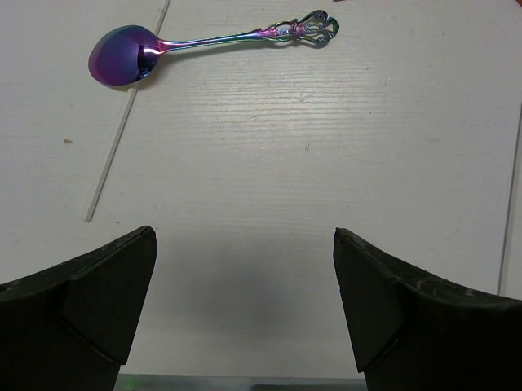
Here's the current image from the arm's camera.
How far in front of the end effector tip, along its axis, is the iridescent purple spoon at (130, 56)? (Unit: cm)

15.5 centimetres.

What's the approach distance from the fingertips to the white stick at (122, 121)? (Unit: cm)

13.2 centimetres.

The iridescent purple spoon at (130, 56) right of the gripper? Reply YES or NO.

NO.

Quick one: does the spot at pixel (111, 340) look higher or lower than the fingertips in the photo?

Lower.

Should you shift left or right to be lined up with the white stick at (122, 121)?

Left.

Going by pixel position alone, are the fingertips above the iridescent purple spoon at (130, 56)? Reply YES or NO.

NO.

